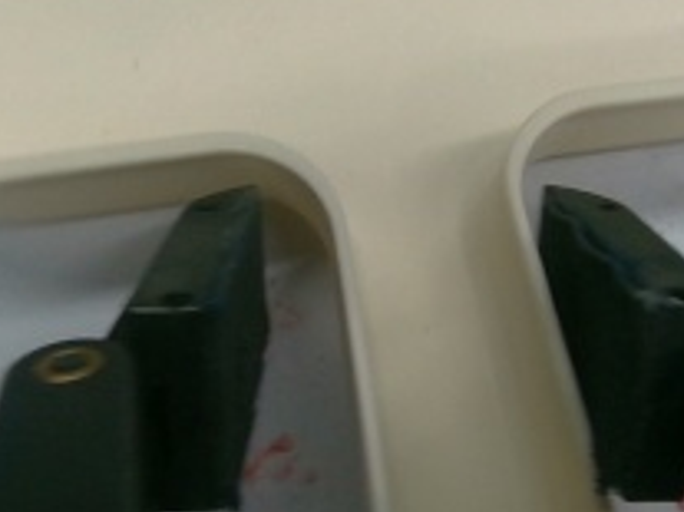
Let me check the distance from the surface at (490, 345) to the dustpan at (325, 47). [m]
0.053 metres or so.
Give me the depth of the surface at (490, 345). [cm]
Roughly 9.7 centimetres.
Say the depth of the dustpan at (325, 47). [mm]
Around 115 millimetres.
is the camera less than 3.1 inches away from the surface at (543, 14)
Nope.
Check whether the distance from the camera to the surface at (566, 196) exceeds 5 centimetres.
Yep.
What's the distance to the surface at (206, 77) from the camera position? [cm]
The depth is 11.3 centimetres.
